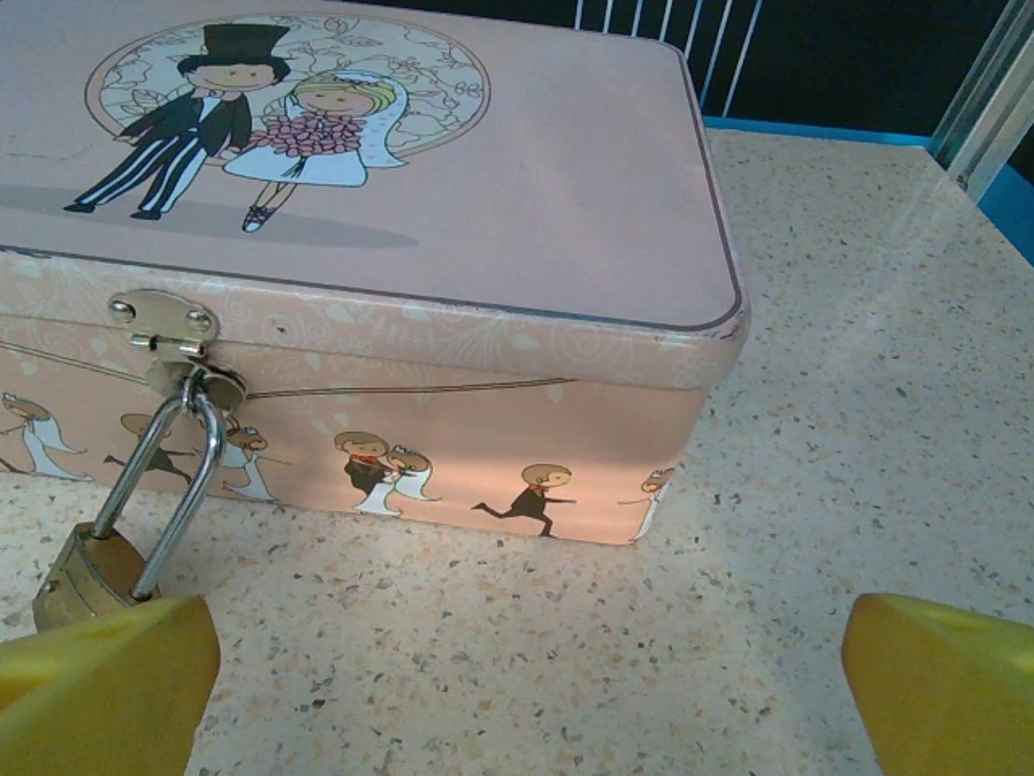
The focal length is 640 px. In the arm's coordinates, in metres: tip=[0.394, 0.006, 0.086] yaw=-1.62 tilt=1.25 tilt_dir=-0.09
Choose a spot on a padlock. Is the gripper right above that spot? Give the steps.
Padlock: at (99, 574)
Where the gripper would land: (495, 771)
Error right in the image: about -0.094 m
Error up in the image: about 0.031 m
Image right, in the arm's axes = (cos(yaw), sin(yaw)) = (cos(-1.62), sin(-1.62)) = (-0.049, -0.999)
Image up, in the arm's axes = (-sin(yaw), cos(yaw)) = (0.999, -0.049)
Move = error right * image right + error up * image up = -0.094 * (-0.049, -0.999) + 0.031 * (0.999, -0.049) = (0.036, 0.092) m
Goal = tip + move = (0.394, 0.006) + (0.036, 0.092) = (0.430, 0.098) m
Length of the move = sqrt(0.036^2 + 0.092^2) = 0.099 m
Lined up (within 0.02 m)? 0.099 >= 0.02, so no
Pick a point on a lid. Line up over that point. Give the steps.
Lid: at (482, 168)
Where the gripper would land: (495, 771)
Error right in the image: about -0.012 m
Error up in the image: about 0.117 m
Image right, in the arm's axes = (cos(yaw), sin(yaw)) = (cos(-1.62), sin(-1.62)) = (-0.049, -0.999)
Image up, in the arm's axes = (-sin(yaw), cos(yaw)) = (0.999, -0.049)
Move = error right * image right + error up * image up = -0.012 * (-0.049, -0.999) + 0.117 * (0.999, -0.049) = (0.117, 0.006) m
Goal = tip + move = (0.394, 0.006) + (0.117, 0.006) = (0.511, 0.012) m
Length of the move = sqrt(0.117^2 + 0.006^2) = 0.117 m
Lined up before the move (within 0.02 m)? 0.117 >= 0.02, so no
